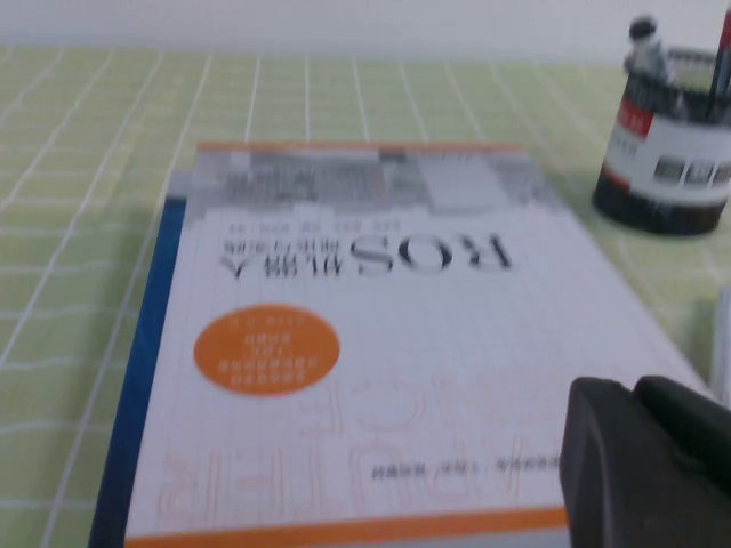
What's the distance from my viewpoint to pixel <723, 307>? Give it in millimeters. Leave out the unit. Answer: 364
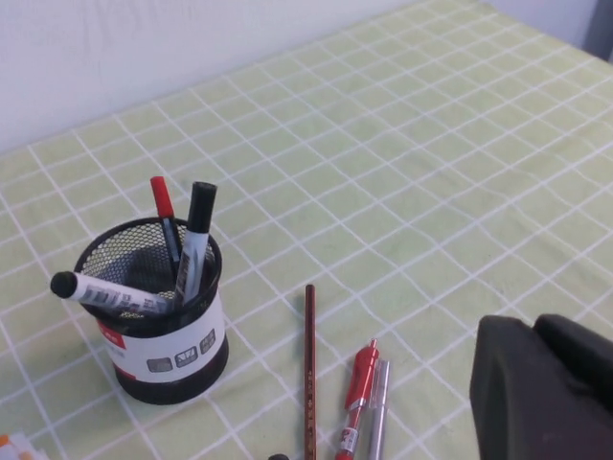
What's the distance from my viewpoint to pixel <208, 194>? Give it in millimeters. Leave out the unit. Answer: 353
